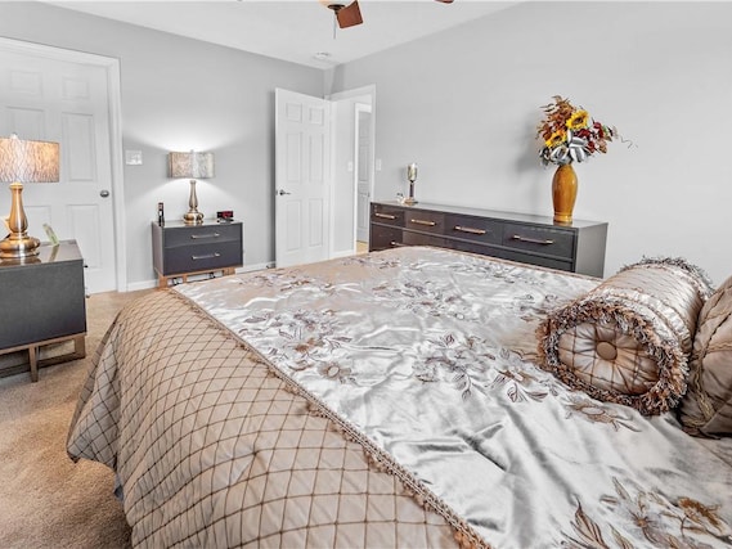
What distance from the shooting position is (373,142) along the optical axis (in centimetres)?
504

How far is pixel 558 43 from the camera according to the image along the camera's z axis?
3.43 m

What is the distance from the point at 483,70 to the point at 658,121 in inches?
58.5

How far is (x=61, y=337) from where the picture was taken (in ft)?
8.73

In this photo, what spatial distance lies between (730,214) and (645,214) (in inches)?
18.1

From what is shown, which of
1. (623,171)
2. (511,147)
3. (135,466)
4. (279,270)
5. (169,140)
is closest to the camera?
(135,466)

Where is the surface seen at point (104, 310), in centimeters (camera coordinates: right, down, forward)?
(-212, 29, 386)

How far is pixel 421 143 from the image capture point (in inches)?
179

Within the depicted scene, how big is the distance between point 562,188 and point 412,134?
1.84m

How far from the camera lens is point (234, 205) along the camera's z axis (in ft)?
16.8

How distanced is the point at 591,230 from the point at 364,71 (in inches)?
123

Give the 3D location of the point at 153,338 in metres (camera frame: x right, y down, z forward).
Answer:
(-0.59, 0.18, 1.33)

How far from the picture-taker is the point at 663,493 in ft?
2.34

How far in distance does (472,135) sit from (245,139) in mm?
2445

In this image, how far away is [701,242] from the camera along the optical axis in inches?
114

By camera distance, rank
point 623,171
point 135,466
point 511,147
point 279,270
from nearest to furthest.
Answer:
point 135,466 → point 279,270 → point 623,171 → point 511,147

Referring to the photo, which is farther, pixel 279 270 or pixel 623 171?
pixel 623 171

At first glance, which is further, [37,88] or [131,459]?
[37,88]

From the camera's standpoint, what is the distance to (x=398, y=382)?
1028mm

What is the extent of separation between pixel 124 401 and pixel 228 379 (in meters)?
0.49

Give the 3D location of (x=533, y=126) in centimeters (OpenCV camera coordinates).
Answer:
(129, -114, 364)

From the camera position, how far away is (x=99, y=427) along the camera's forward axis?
151cm
